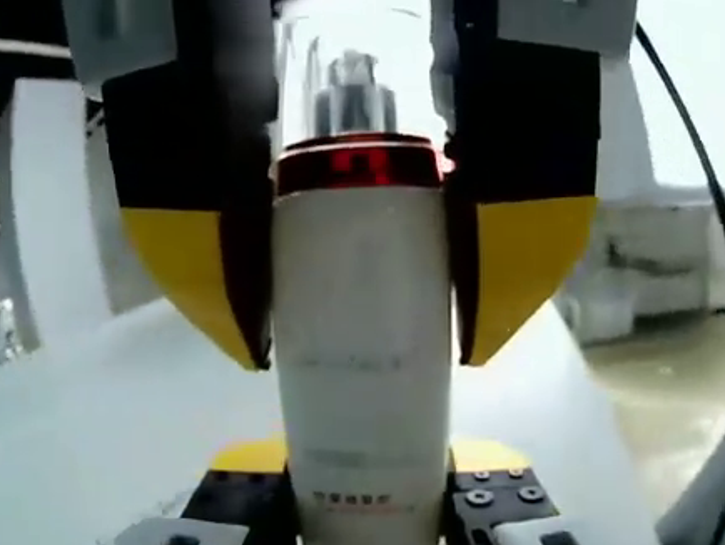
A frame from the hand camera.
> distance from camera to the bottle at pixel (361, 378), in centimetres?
6.1
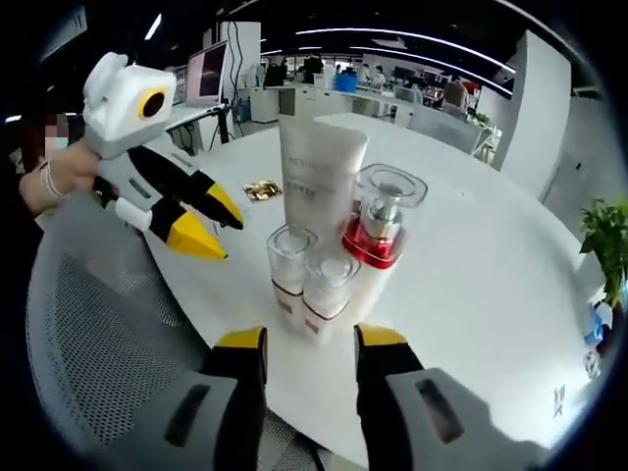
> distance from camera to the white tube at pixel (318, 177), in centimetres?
12.1
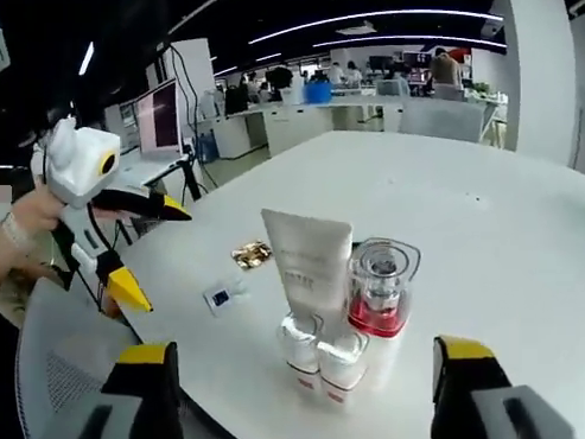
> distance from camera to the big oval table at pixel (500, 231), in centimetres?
34.7
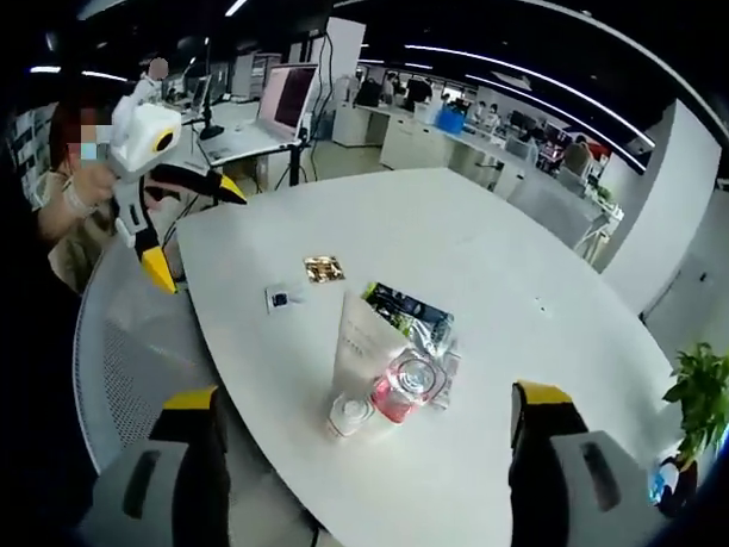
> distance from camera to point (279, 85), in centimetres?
61.0
